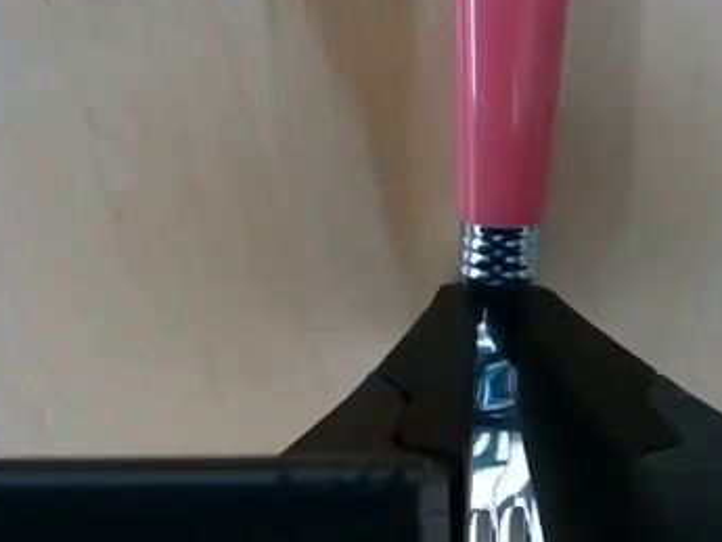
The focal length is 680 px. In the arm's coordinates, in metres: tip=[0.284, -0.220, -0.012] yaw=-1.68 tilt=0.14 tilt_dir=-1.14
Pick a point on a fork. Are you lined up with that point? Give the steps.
Fork: pixel (513, 74)
Going straight down, the gripper lands at: (502, 314)
Offset right in the image ≈ -0.001 m
Offset up in the image ≈ 0.041 m
Image right, in the arm's axes = (cos(yaw), sin(yaw)) = (cos(-1.68), sin(-1.68)) = (-0.109, -0.994)
Image up, in the arm's axes = (-sin(yaw), cos(yaw)) = (0.994, -0.109)
Move = offset right × image right + offset up × image up = -0.001 × (-0.109, -0.994) + 0.041 × (0.994, -0.109) = (0.041, -0.003) m
Target = tip + move = (0.284, -0.220) + (0.041, -0.003) = (0.325, -0.223) m
Distance to move = √(0.041² + (-0.003)²) = 0.041 m
Lined up (within 0.02 m)? 0.041 ≥ 0.02, so no
